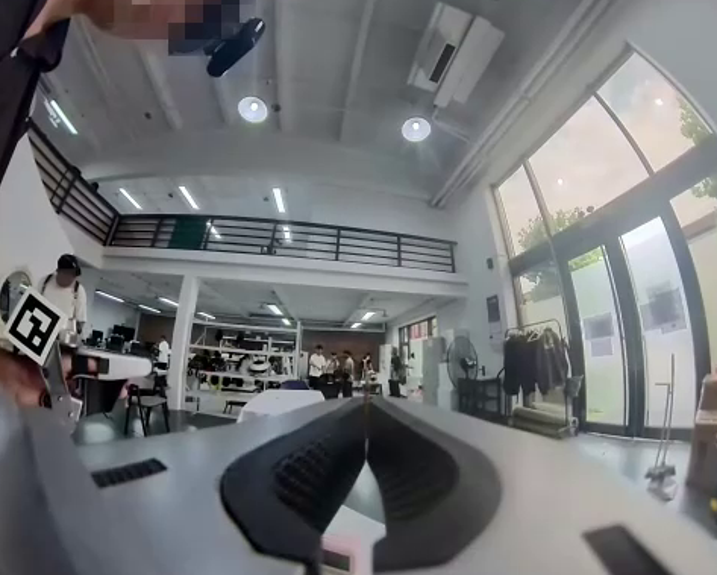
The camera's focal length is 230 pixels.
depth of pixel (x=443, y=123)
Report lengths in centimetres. Maybe 365 centimetres.
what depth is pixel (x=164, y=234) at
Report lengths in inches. I'd say 159 inches.
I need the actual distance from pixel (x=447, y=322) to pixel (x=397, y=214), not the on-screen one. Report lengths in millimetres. Around 2763 millimetres.
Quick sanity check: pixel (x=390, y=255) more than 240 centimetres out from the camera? Yes
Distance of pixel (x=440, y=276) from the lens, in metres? 4.43 metres.
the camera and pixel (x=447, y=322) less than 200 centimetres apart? No
